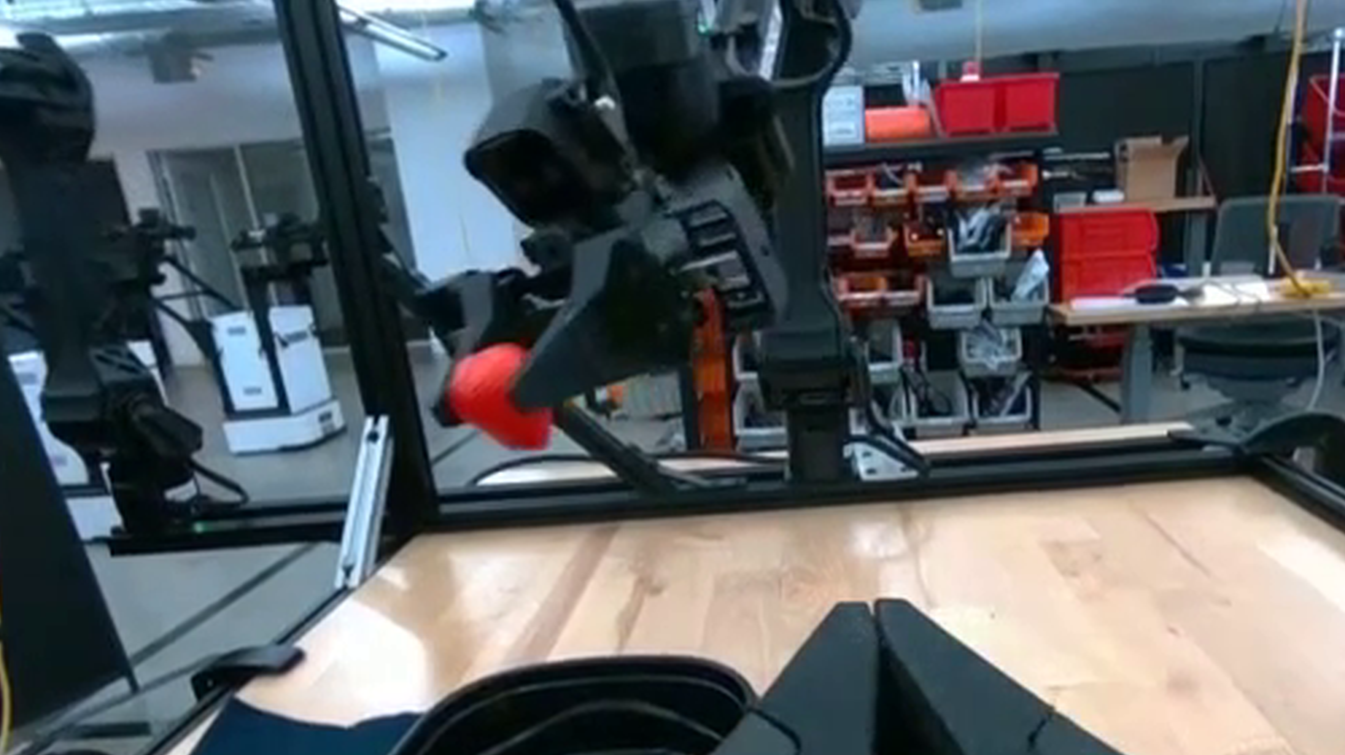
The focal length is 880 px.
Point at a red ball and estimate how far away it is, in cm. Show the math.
Location: (483, 378)
Edges: (477, 351), (516, 446)
Span in the image = sqrt((516 - 477)^2 + (446 - 351)^2) = 103 px
Real span ≈ 3.8 cm
Distance from the camera = focal length * real span / span in the image = 880 * 3.8 / 103 = 32.5 cm
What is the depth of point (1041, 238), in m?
2.111
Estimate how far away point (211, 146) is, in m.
3.959
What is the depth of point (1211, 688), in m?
0.435
